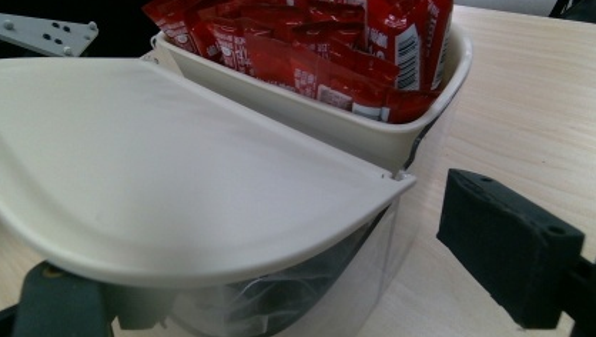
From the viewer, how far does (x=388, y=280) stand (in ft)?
0.60

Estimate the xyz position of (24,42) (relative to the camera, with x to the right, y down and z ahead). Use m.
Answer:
(-0.193, -0.089, 0.215)

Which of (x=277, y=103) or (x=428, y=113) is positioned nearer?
(x=428, y=113)

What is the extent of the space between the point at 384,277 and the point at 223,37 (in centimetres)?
14.6

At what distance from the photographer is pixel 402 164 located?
4.07 inches

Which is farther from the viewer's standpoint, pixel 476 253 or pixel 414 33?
pixel 414 33

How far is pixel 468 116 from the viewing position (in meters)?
0.28

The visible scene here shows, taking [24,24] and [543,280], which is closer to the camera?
[543,280]

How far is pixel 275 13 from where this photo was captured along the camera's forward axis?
0.13 m

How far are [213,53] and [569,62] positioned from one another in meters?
0.34

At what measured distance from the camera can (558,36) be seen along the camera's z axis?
1.083 feet

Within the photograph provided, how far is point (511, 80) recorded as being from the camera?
29.9cm

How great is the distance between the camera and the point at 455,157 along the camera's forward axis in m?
0.25

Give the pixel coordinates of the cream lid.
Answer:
(173, 173)

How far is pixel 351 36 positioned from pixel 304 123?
0.04 meters

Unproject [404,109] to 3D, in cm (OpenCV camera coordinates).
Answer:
(3.5, -1.9, 10.1)

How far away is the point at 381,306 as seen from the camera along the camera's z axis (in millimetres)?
191

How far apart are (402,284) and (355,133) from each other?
133 mm
